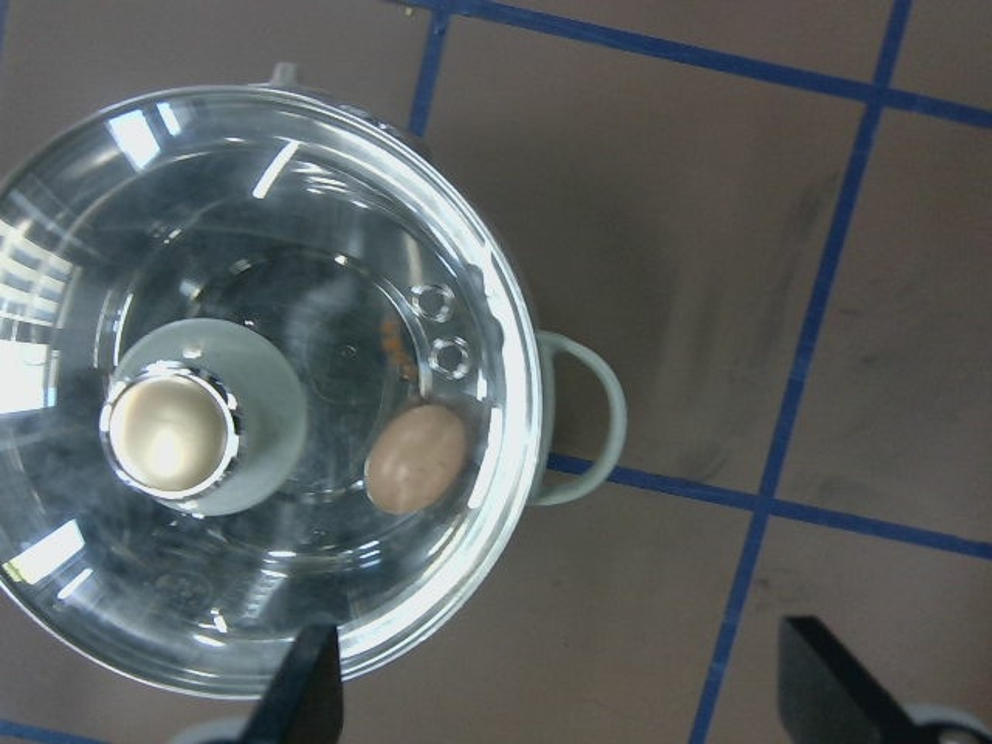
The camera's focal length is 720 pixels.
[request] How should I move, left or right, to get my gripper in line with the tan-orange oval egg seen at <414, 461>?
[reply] Left.
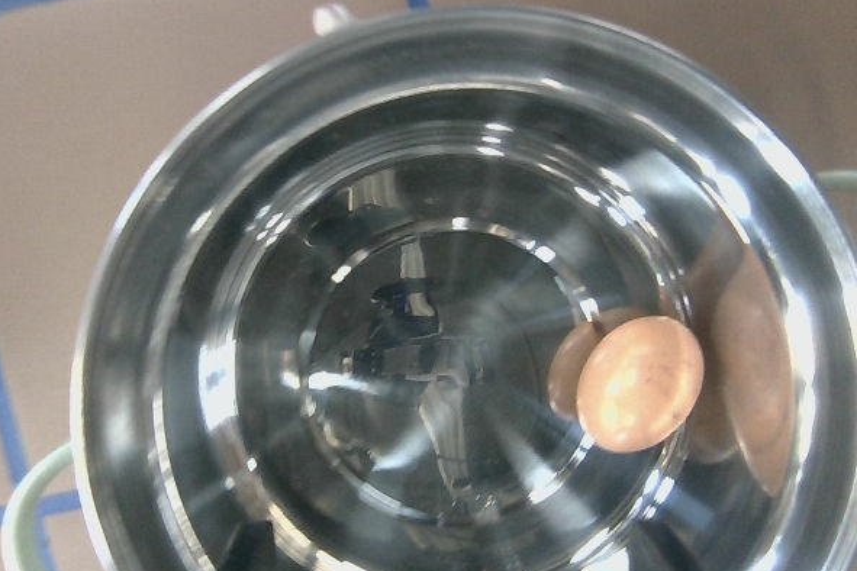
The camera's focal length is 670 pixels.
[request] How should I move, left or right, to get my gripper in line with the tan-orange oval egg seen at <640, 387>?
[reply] Right.
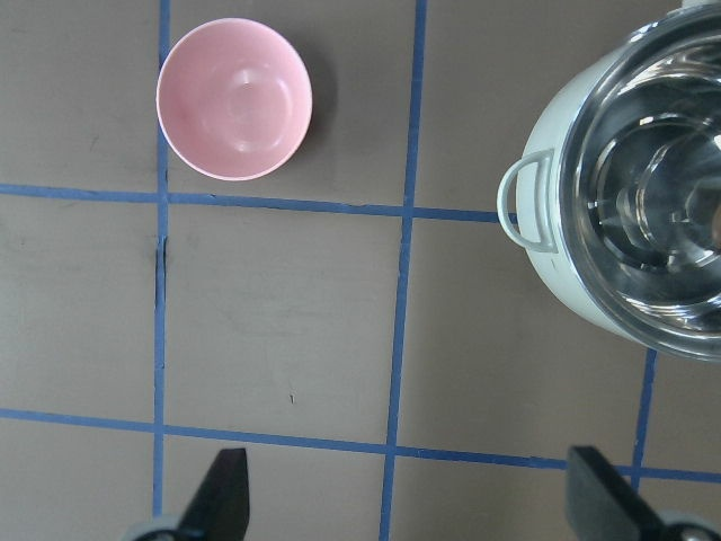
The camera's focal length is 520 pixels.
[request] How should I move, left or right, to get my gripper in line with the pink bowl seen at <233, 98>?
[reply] Left.
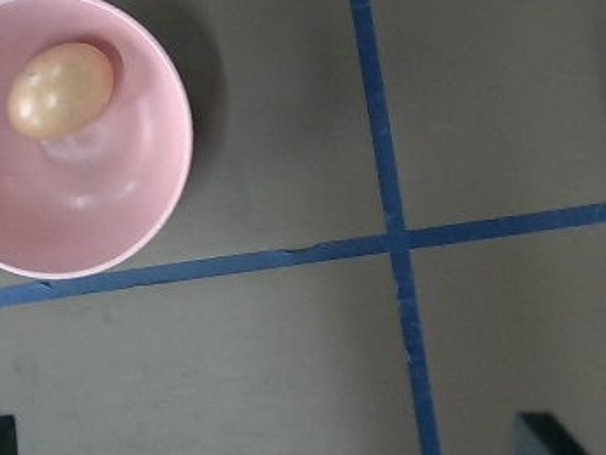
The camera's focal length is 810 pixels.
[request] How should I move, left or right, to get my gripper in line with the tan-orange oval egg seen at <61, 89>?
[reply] Left.
